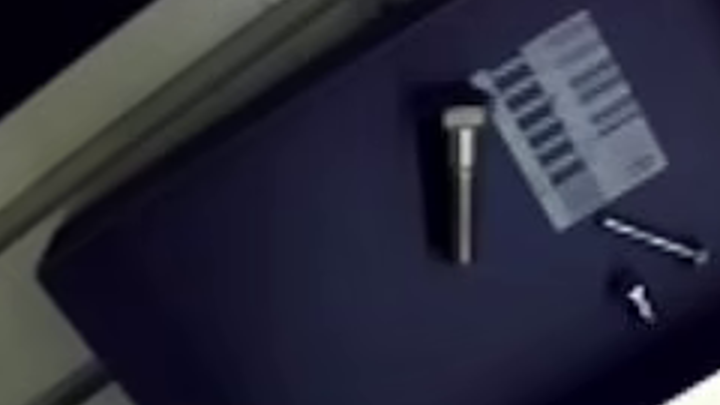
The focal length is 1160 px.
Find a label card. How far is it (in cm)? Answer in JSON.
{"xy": [577, 115], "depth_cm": 29.6}
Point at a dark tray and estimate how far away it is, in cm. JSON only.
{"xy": [247, 376], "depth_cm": 32.5}
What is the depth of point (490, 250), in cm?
31.1
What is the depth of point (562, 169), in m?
0.302
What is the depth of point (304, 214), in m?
0.306
